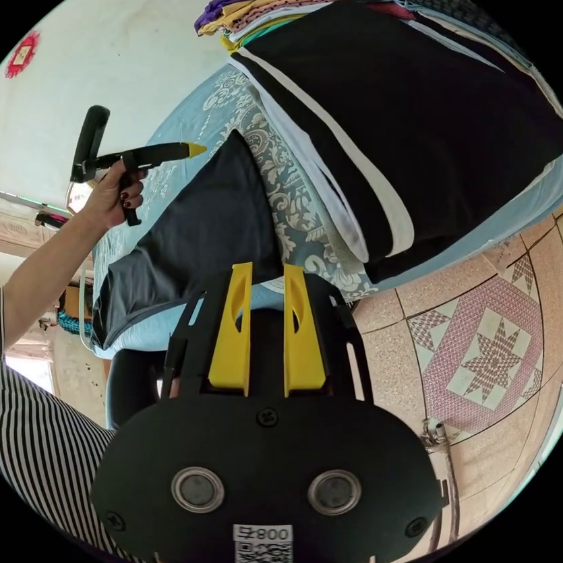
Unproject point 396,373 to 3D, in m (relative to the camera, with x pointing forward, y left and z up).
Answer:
(0.782, -0.575, -0.459)

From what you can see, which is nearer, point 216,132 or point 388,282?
point 388,282

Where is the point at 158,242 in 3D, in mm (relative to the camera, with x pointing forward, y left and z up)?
(487, 367, 115)

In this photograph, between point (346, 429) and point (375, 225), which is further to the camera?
point (375, 225)

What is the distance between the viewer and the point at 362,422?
45 millimetres

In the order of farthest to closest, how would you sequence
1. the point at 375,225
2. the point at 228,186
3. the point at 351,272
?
the point at 228,186
the point at 351,272
the point at 375,225

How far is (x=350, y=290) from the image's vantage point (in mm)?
282

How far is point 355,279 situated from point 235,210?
24.8 cm

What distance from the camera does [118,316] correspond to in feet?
2.11

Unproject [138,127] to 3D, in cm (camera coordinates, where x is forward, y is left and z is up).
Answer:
(69.8, 85.5, 92.5)

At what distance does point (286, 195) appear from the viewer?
0.984 ft

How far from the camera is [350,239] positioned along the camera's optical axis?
14.8 cm

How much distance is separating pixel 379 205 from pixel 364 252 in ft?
0.10

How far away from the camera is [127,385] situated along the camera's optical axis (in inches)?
19.74

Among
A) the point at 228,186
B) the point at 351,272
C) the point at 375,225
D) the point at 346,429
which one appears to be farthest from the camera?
the point at 228,186

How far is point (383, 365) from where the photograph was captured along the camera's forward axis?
2.692 ft

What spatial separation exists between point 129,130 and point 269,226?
4.163 ft

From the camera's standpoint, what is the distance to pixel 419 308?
2.524 feet

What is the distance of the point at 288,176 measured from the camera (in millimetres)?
303

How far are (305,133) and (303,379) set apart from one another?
172 millimetres

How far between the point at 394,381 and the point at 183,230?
109.0 cm

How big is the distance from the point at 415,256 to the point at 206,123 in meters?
0.75

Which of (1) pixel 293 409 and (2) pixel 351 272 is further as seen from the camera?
(2) pixel 351 272
